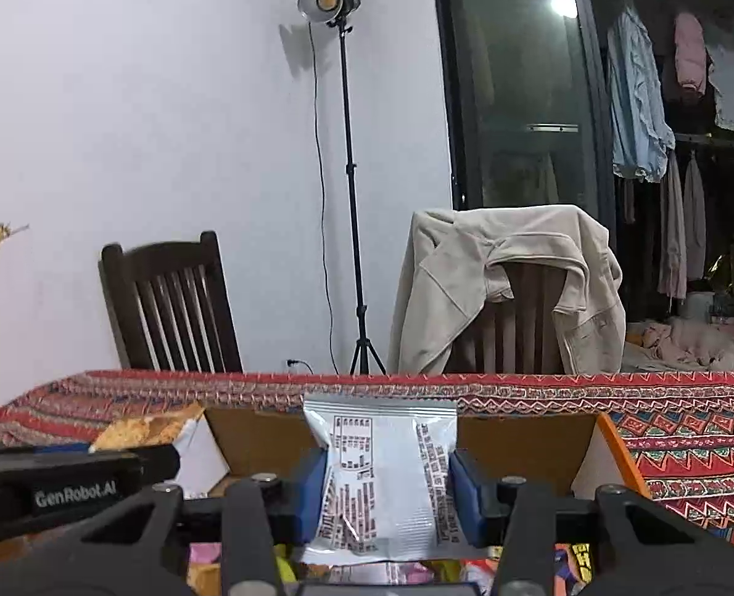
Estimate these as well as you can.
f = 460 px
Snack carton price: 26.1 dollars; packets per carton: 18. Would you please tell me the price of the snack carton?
The snack carton costs 26.1 dollars.

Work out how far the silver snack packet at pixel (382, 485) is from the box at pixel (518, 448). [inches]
8.4

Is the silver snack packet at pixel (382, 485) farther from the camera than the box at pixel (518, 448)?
nope

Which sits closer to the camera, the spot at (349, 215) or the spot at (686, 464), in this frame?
spot at (686, 464)

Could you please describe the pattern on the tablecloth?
The tablecloth has bands of zigzag and geometric designs, mostly in red with other colours.

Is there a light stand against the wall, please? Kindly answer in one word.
Yes

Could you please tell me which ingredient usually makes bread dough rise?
Yeast

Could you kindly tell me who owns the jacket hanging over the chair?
I can't tell from the photo.

